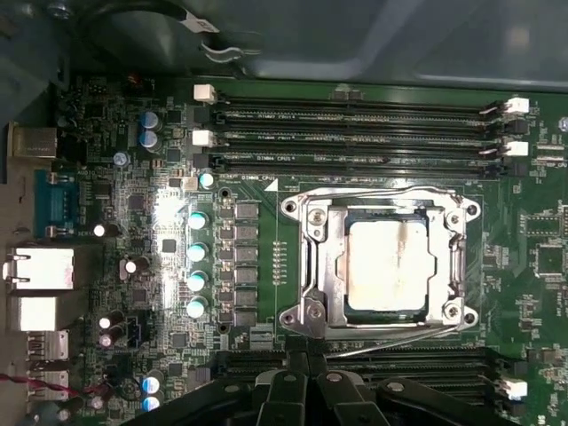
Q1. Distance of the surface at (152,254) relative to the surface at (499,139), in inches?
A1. 7.2 in

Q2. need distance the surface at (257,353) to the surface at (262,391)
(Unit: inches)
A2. 2.6 in

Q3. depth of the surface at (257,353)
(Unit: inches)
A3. 6.9 in

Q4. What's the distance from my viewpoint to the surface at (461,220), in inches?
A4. 7.0 in

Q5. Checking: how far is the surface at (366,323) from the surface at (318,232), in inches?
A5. 2.1 in

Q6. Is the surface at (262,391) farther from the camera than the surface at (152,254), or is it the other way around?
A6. the surface at (152,254)

